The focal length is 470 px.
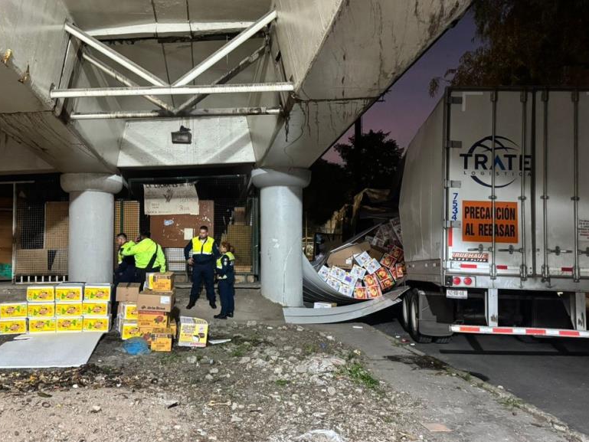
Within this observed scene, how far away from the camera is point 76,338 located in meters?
6.90

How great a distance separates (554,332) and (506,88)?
358cm

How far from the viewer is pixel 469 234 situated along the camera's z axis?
702cm

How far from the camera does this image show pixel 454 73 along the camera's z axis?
556 inches

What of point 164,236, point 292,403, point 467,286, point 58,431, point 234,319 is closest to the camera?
point 58,431

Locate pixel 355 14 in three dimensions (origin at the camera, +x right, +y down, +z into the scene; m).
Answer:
(0.54, -1.82, 4.18)

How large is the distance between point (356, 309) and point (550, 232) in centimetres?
409

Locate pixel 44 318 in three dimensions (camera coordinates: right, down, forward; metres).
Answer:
(-3.93, 1.52, 7.23)

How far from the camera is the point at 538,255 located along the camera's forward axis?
6886 millimetres

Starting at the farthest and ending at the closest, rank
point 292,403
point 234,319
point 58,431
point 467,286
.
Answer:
point 234,319 > point 467,286 > point 292,403 > point 58,431

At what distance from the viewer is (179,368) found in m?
5.80

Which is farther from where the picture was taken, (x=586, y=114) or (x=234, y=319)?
(x=234, y=319)

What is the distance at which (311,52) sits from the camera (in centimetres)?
509

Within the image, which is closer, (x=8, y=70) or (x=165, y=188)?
(x=8, y=70)

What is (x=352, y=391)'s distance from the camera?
504 centimetres

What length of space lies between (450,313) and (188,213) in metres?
6.66

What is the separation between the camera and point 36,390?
4.75m

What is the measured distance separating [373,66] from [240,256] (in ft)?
23.5

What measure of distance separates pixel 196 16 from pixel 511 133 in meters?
5.08

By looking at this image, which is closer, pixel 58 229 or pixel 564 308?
pixel 564 308

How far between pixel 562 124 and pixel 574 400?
12.8 ft

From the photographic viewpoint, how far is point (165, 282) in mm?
7455

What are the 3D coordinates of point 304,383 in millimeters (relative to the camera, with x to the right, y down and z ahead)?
(107, 1819, 5286)
